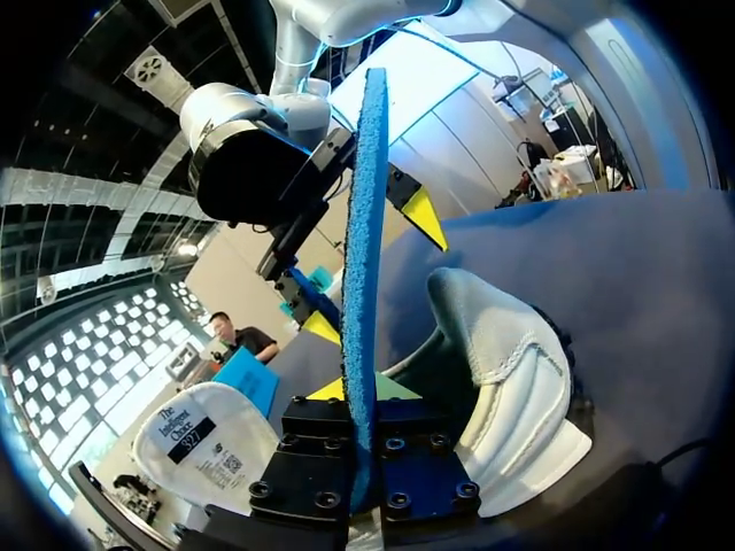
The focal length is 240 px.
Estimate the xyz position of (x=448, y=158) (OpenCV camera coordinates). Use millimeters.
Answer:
(774, -1144, 1979)

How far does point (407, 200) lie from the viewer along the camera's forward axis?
13.7cm

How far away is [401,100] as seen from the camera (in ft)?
4.58

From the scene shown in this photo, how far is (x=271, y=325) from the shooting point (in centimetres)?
234.3

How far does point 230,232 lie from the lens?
2.12 metres

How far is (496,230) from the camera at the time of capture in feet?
1.15

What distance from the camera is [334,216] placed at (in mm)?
2045

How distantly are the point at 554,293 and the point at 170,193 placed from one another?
6319 millimetres

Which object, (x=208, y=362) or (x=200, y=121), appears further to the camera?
(x=208, y=362)

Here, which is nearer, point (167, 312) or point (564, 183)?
point (564, 183)

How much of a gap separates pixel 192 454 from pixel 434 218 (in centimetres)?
19.8

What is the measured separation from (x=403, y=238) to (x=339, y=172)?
2.313 feet

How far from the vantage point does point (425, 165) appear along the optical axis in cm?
196.8

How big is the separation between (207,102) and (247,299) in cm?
236.3

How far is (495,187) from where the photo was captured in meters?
2.10

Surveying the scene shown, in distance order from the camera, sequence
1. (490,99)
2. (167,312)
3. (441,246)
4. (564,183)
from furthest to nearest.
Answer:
(167,312), (490,99), (564,183), (441,246)

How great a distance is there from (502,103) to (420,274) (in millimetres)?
2729

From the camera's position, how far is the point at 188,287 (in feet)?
7.06

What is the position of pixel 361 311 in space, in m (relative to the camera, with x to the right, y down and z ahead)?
(-0.001, 0.009, 0.070)

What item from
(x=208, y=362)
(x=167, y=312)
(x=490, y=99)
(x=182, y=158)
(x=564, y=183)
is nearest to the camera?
(x=564, y=183)

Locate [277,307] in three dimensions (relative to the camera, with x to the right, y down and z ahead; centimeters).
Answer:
(-88.9, 26.1, 232.1)

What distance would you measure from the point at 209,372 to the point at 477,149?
4409mm

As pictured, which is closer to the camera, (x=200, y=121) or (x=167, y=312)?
(x=200, y=121)
